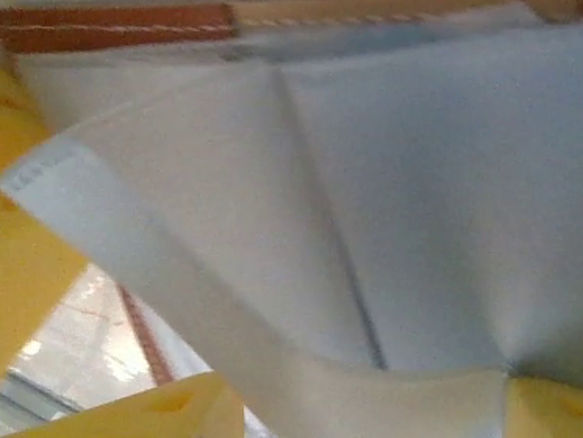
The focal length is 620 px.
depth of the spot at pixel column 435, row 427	10.3 centimetres
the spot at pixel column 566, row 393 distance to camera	7.9 centimetres
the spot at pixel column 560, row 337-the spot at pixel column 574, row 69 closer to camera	The spot at pixel column 574, row 69
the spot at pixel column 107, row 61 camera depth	9.8 centimetres
